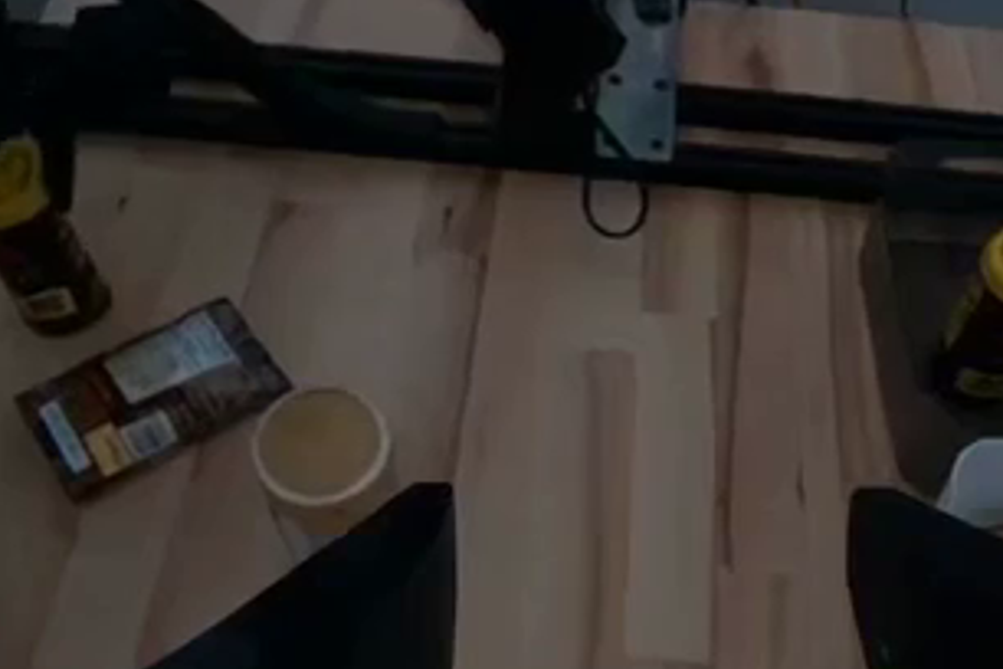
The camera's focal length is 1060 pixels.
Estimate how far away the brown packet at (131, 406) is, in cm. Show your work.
Physical span ≈ 12.4 cm
Edges: (44, 450), (261, 342)
Span in the image = √((261 - 44)² + (450 - 342)²) = 242 px
Distance = focal length × physical span / span in the image = 1060 × 12.4 / 242 = 54.3 cm
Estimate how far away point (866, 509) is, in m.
0.104
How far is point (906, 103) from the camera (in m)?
0.749
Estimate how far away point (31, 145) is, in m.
0.511
